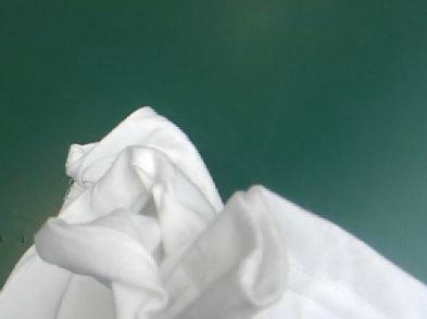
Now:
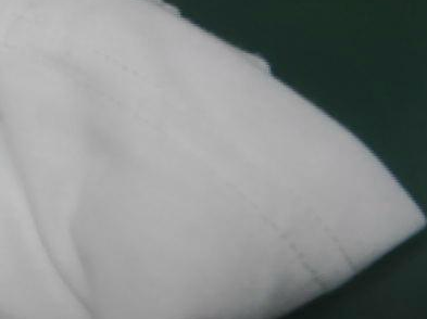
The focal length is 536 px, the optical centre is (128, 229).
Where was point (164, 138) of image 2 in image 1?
out of view
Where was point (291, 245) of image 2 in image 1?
out of view
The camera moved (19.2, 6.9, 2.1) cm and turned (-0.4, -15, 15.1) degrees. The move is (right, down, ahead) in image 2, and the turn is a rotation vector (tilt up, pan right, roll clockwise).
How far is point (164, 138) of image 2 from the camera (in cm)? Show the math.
Match in image 1: out of view, so can't triangulate
Depth ~ 13.2 cm
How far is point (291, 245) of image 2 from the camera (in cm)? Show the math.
Match in image 1: out of view, so can't triangulate
Depth ~ 12.3 cm
